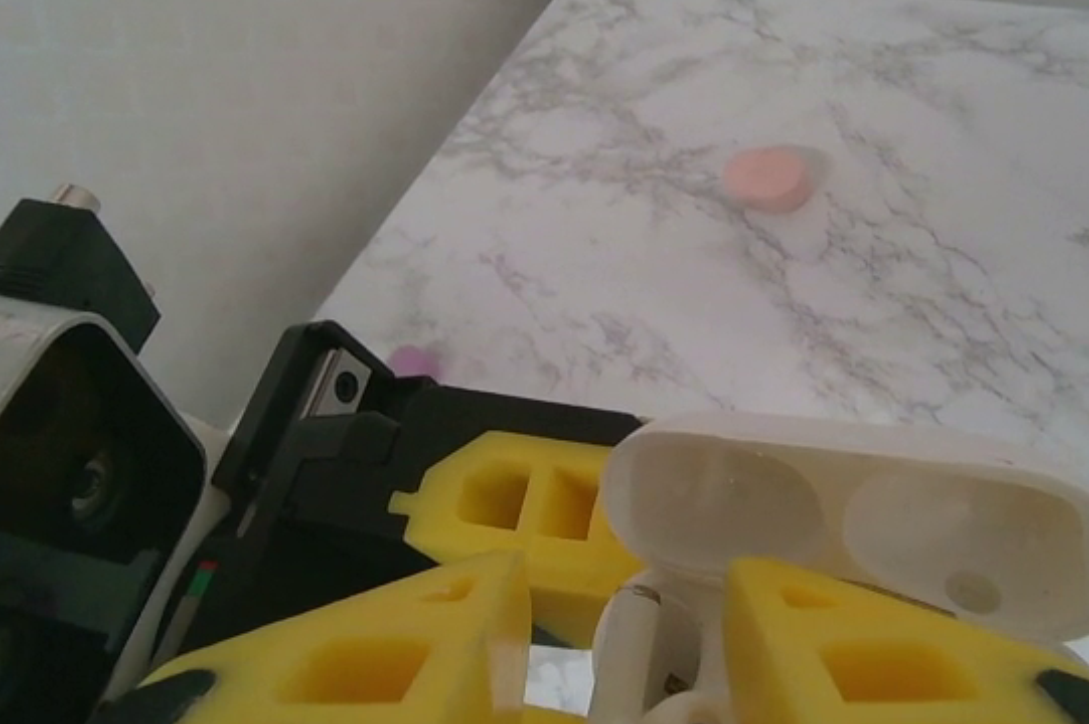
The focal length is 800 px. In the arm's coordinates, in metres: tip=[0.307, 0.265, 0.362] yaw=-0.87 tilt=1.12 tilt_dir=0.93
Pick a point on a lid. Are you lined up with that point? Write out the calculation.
Lid: at (971, 525)
Where the gripper would land, going straight down: (672, 612)
Error right in the picture ≈ 0.039 m
Error up in the picture ≈ 0.005 m
Picture right, in the arm's axes = (cos(yaw), sin(yaw)) = (cos(-0.87), sin(-0.87)) = (0.645, -0.764)
Picture up, in the arm's axes = (-sin(yaw), cos(yaw)) = (0.764, 0.645)
Move = error right * picture right + error up * picture up = 0.039 * (0.645, -0.764) + 0.005 * (0.764, 0.645) = (0.029, -0.027) m
Goal = tip + move = (0.307, 0.265) + (0.029, -0.027) = (0.336, 0.238) m
Length of the move = sqrt(0.029^2 + (-0.027)^2) = 0.040 m
Lined up (within 0.02 m)? 0.040 >= 0.02, so no
